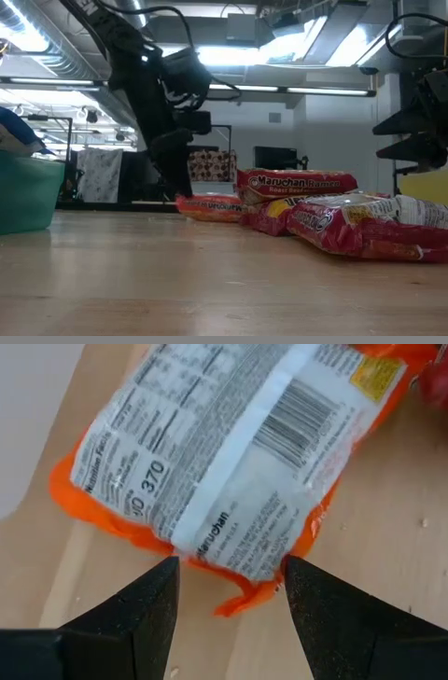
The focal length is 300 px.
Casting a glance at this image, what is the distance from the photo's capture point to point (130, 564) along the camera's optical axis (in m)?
0.146

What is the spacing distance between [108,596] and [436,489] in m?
0.168

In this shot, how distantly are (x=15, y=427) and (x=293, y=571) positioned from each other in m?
0.158

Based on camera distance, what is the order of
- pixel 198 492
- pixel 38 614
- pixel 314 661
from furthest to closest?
pixel 38 614 > pixel 198 492 > pixel 314 661

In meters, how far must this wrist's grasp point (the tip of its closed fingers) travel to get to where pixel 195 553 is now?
0.014

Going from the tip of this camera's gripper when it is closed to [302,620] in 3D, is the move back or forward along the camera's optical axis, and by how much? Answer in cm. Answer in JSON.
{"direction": "back", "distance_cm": 1.8}

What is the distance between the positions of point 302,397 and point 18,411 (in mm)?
146

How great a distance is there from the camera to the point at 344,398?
110mm

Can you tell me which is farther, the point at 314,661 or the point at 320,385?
the point at 320,385

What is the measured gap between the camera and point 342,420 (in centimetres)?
10.9

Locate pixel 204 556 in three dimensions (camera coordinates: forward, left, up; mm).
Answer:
(111, 7, -16)

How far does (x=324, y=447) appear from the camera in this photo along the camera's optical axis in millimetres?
106

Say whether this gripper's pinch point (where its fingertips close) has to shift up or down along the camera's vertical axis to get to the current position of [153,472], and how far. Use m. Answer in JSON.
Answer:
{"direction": "up", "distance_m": 0.035}

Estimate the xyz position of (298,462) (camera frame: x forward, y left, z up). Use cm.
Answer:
(10.5, -2.5, 1.7)

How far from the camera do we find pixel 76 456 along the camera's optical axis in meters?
0.125

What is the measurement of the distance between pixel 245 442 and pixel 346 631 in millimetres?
66

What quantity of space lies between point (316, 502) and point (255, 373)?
0.053 meters

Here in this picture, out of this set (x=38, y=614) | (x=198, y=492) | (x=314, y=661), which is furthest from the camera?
(x=38, y=614)

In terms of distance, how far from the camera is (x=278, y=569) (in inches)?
4.25

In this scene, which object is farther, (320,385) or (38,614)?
(38,614)

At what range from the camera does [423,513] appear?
152 millimetres

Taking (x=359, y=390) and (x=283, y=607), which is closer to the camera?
(x=359, y=390)

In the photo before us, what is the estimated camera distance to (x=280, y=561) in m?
0.107

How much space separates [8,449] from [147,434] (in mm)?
93

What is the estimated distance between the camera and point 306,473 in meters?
0.105

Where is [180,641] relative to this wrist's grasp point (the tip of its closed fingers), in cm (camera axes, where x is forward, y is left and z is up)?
(3.2, 2.3, -4.2)

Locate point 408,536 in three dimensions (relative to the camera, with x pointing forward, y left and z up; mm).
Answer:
(150, -88, -12)
